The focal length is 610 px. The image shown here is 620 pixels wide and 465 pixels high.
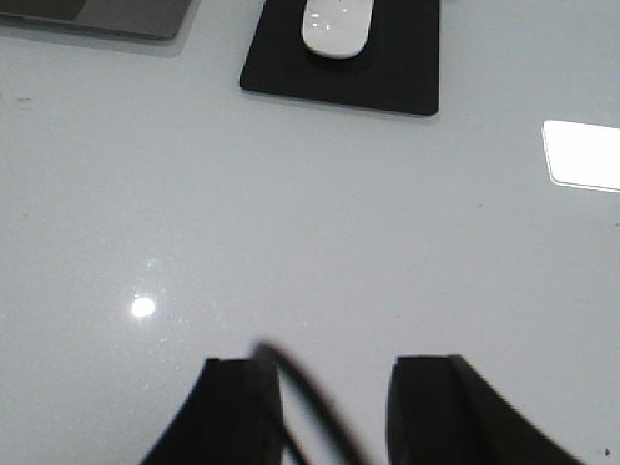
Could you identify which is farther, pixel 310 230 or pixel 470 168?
pixel 470 168

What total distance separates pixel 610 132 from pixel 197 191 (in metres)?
0.335

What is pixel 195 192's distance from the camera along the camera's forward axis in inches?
16.91

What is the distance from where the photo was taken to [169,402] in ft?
1.096

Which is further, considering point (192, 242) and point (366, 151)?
point (366, 151)

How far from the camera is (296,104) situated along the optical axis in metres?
0.496

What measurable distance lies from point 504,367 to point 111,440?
22.2 centimetres

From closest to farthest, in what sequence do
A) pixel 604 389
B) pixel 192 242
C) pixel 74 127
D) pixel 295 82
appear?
pixel 604 389 < pixel 192 242 < pixel 74 127 < pixel 295 82

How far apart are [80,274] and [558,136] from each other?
373 mm

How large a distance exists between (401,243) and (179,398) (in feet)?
0.573

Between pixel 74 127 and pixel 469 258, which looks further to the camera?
pixel 74 127

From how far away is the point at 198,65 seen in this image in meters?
0.518

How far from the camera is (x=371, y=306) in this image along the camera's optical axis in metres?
0.380

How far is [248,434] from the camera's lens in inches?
3.44

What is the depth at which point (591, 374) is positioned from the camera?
14.23 inches

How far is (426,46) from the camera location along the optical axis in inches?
21.80

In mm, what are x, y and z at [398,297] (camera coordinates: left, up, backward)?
(-56, -41, -386)

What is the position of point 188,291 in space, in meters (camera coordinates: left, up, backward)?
(0.074, -0.036, -0.379)

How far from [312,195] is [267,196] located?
1.25 inches

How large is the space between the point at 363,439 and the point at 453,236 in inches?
6.25

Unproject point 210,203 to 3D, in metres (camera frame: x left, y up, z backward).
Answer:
(0.069, 0.020, -0.424)

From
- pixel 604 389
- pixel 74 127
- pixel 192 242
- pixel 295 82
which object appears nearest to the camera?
pixel 604 389

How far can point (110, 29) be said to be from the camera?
0.526m
